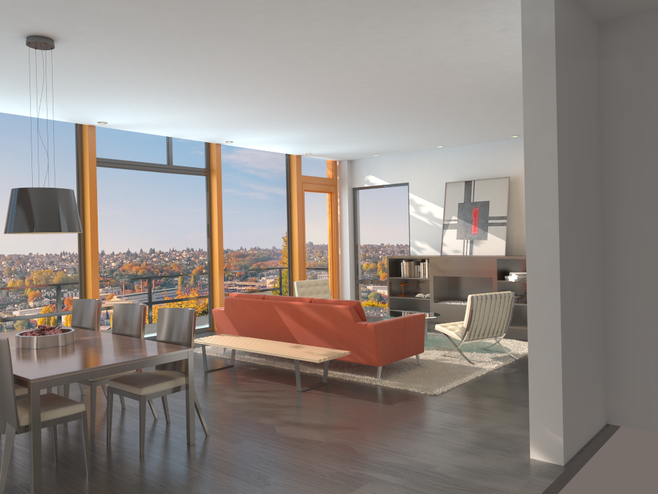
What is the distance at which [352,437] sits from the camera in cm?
432

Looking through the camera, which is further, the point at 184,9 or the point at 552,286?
the point at 184,9

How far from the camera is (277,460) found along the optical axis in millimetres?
3889

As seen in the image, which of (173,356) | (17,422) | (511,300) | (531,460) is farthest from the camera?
(511,300)

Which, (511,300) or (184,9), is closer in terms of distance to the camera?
(184,9)

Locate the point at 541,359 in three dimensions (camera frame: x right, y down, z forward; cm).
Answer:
(141, 78, 378)

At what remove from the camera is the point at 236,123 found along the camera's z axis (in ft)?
26.0

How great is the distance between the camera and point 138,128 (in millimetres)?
8184

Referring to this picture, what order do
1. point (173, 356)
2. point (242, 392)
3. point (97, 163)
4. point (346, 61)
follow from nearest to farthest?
point (173, 356) < point (346, 61) < point (242, 392) < point (97, 163)

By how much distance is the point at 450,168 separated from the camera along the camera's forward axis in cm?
1052

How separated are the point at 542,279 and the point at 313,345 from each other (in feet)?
10.4

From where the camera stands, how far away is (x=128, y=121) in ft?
25.1

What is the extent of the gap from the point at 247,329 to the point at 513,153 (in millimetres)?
5595

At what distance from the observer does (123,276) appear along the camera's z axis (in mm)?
8425

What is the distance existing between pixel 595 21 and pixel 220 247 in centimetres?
672

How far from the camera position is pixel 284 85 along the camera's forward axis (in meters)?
6.07

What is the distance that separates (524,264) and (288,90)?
17.5 feet

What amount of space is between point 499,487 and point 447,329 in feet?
11.6

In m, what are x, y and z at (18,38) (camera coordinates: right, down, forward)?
(-2.46, -1.61, 4.53)

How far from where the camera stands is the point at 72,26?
4.28 metres

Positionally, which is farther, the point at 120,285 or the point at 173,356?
the point at 120,285

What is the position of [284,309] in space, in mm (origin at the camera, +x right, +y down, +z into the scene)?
(-513, 776, 6539)

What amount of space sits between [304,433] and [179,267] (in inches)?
211
